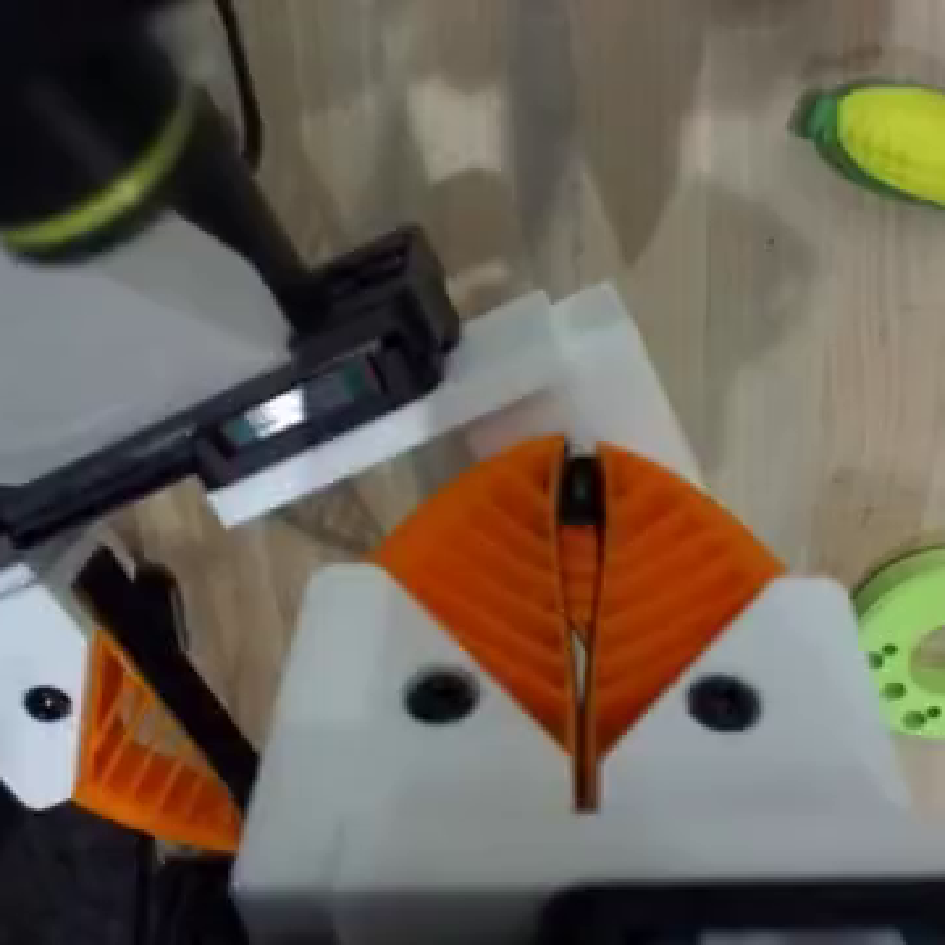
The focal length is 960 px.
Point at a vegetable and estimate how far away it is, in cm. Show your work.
Location: (933, 145)
Edges: (913, 200), (944, 89)
Span in the image = √((944 − 913)² + (200 − 89)²) = 115 px
Real span ≈ 3.5 cm
Depth = focal length × real span ÷ span in the image = 960 × 3.5 ÷ 115 = 29.2 cm
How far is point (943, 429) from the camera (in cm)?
38.2
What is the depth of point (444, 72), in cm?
32.8
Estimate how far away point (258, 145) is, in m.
0.334
